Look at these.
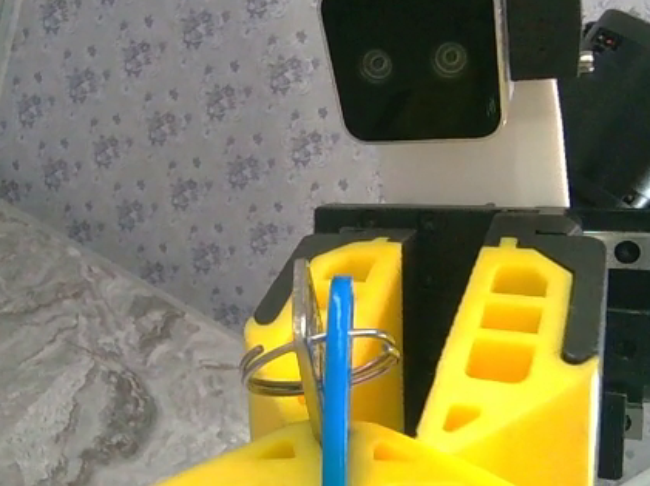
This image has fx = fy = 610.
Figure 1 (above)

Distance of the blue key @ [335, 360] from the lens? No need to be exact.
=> 66 mm.
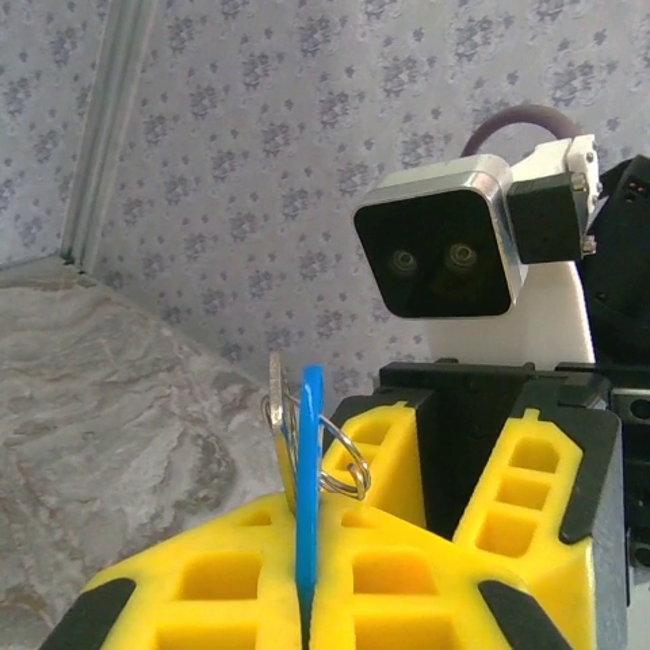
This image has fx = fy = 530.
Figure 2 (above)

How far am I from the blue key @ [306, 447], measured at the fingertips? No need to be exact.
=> 30 mm.
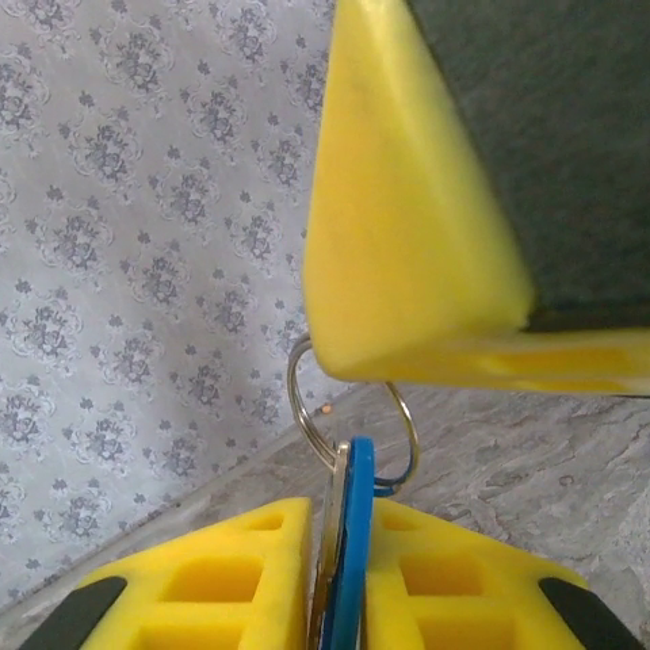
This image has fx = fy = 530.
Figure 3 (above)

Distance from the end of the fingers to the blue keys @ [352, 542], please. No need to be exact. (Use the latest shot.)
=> 24 mm.
